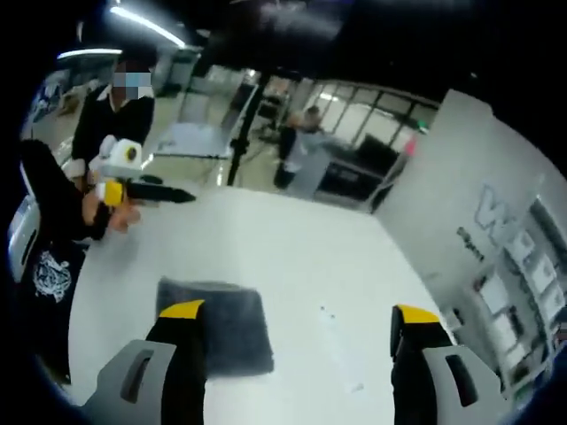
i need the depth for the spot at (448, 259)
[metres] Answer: about 1.74 meters
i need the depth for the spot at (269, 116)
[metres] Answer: about 4.22 meters
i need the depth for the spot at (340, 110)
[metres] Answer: about 4.27 meters
